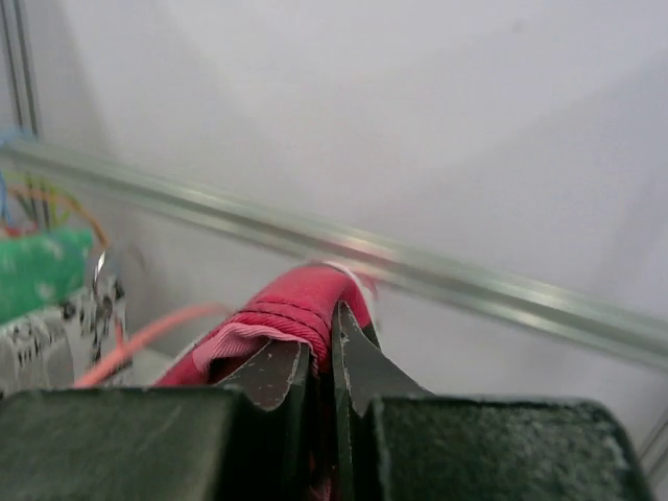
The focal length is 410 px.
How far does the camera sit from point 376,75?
576mm

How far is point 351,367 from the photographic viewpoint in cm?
8.6

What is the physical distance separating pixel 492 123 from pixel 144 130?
1.918ft

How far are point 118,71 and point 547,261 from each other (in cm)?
76.7

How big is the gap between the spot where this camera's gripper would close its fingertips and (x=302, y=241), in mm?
200

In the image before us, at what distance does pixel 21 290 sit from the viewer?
52.3 cm

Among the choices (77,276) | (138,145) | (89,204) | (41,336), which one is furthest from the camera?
(89,204)

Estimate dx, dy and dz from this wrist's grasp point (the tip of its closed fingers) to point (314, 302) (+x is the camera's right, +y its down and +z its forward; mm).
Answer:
(-2, -6, -29)

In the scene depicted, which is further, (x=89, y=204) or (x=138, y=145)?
(x=89, y=204)

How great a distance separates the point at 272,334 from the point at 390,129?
541 millimetres

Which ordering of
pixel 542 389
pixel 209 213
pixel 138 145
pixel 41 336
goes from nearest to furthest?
pixel 209 213
pixel 41 336
pixel 542 389
pixel 138 145

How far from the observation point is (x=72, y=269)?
0.596 meters

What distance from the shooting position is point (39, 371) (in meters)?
0.487

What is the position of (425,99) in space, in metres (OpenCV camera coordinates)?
(0.127, -0.215, 0.567)

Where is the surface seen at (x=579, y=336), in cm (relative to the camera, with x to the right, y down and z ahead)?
(18.3, 6.2, 30.2)

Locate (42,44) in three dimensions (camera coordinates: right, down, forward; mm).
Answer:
(-529, -380, 734)

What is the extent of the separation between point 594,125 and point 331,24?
1.234 feet

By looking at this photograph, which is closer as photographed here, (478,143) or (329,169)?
(478,143)

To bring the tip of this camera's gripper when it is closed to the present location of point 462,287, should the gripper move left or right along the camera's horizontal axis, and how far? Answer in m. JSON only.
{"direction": "right", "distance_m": 0.103}

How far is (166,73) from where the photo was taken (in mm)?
678

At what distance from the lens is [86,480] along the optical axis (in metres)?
0.030

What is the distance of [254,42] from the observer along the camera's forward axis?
61.5 centimetres

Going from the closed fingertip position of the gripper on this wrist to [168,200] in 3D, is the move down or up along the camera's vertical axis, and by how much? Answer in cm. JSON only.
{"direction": "up", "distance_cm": 7.0}

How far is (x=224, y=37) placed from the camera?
2.055 ft

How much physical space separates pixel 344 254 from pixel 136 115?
58.6 cm

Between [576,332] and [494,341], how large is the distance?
0.370 meters

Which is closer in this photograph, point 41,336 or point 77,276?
point 41,336
